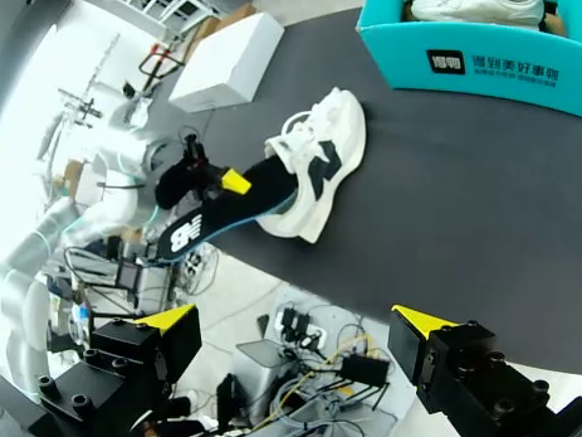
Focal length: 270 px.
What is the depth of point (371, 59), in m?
0.484
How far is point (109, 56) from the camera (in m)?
3.028
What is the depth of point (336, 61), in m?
0.539
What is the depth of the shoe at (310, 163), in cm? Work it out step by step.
Real size: about 14.1 cm
Edges: (268, 140), (342, 181)
Size in the image = sqrt((342 - 268)^2 + (181 - 140)^2) = 85 px
Distance from the camera = focal length * real size / size in the image = 270 * 14.1 / 85 = 44.8 cm
